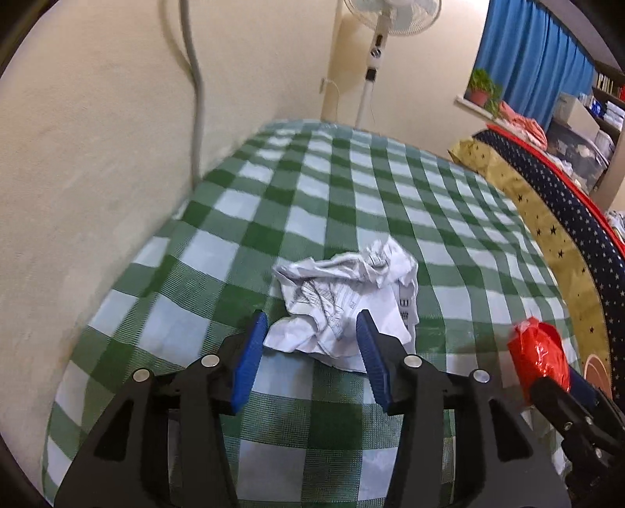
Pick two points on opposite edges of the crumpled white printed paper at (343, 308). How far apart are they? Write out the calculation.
Real size: about 6.5 cm
Edges: (336, 368), (350, 252)
Size in pixels = sqrt((350 - 336)^2 + (368 - 252)^2) = 117 px
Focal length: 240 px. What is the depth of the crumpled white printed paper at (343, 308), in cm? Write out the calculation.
Depth = focal length * real size / size in pixels = 240 * 6.5 / 117 = 13.3 cm
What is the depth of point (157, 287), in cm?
11.3
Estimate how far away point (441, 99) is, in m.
1.027
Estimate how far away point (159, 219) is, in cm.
17.2
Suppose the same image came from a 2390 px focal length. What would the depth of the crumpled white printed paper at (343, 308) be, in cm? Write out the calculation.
Depth = focal length * real size / size in pixels = 2390 * 6.5 / 117 = 132.8 cm
